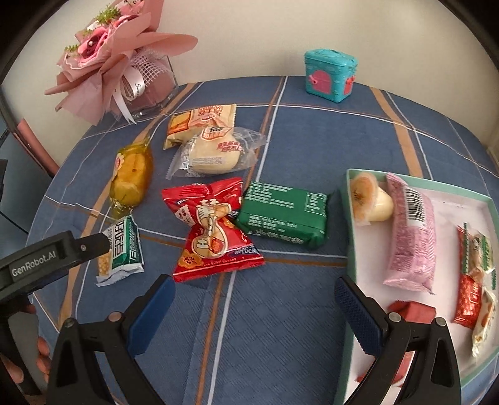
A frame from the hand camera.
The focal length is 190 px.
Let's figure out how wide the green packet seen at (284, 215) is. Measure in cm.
Approximately 4.4 cm.

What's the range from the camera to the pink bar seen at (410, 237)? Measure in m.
0.110 m.

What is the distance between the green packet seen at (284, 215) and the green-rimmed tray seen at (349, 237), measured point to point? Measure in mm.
Around 55 mm, point to point.

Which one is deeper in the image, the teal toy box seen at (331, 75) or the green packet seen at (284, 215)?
I'd go with the teal toy box.

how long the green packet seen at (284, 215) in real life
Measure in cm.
Maybe 6.9 cm.

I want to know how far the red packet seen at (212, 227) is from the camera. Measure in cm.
13.2 cm or so.

